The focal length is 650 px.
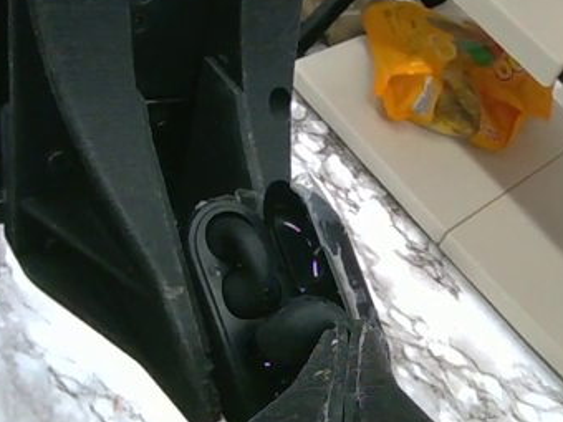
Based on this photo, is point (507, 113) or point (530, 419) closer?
point (530, 419)

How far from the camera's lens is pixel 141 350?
17.8 centimetres

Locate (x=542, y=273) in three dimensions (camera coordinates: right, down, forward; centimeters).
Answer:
(23.8, 5.7, 56.6)

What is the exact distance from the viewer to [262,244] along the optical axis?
0.17 meters

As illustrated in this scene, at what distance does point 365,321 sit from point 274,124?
63 mm

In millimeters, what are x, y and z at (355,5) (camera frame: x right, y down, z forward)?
(80, -218, 703)

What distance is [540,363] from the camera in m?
0.54

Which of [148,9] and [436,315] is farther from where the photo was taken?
[436,315]

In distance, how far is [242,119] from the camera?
0.18 m

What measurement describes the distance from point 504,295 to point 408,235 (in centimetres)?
10.4

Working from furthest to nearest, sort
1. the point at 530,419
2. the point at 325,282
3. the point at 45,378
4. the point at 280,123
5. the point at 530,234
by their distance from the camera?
the point at 530,234
the point at 530,419
the point at 45,378
the point at 280,123
the point at 325,282

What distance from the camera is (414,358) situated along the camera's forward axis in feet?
1.74

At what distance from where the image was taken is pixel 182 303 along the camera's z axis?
16.4 cm

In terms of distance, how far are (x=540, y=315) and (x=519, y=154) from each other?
0.599 feet

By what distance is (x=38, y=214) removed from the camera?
185 millimetres

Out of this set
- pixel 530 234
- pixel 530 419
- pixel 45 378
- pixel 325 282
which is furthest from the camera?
pixel 530 234

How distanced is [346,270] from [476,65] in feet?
1.65

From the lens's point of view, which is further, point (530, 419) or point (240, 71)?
point (530, 419)

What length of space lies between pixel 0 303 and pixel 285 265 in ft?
1.30

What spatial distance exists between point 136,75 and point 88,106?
33 mm

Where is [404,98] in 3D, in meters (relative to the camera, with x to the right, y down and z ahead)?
(0.115, -0.104, 0.600)

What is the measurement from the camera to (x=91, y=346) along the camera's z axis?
19.60 inches

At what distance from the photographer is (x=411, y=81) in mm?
583
